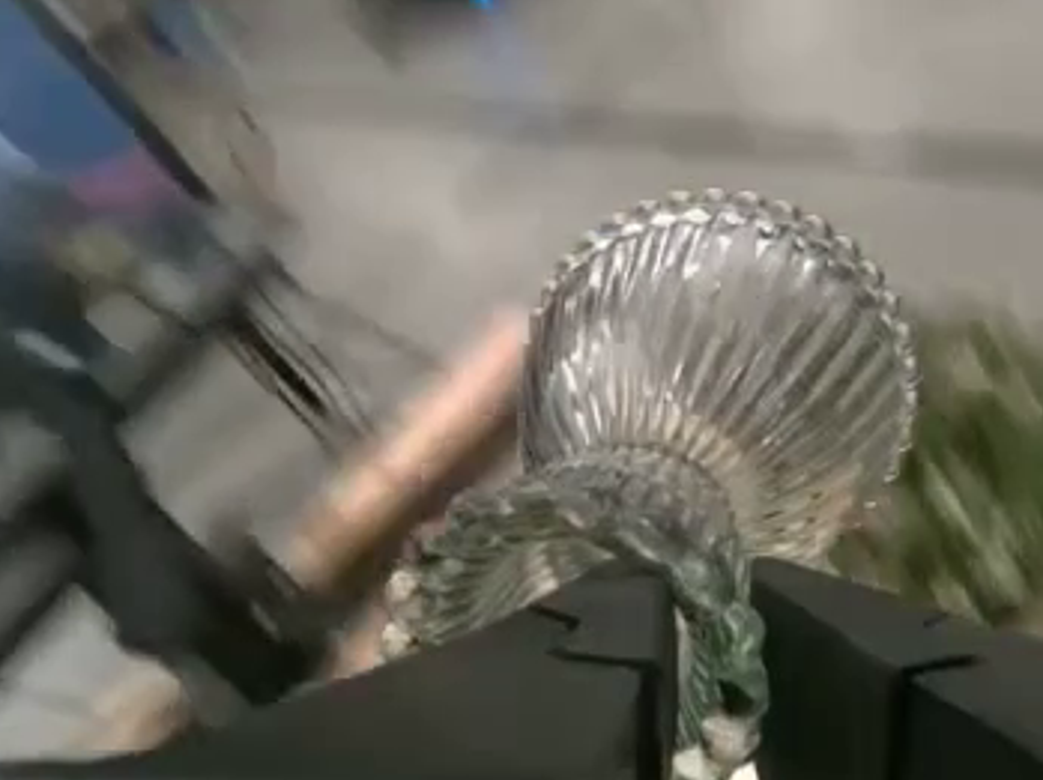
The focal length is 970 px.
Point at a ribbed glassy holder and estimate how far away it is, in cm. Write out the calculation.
Location: (721, 363)
Opposite edges: (521, 395), (825, 555)
Apparent span = sqrt((825 - 521)^2 + (555 - 395)^2) = 344 px
Actual span: about 5.1 cm
Distance from the camera = focal length * actual span / apparent span = 970 * 5.1 / 344 = 14.4 cm
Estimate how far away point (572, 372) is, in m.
0.142
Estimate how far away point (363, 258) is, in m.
3.676
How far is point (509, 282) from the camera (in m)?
3.093
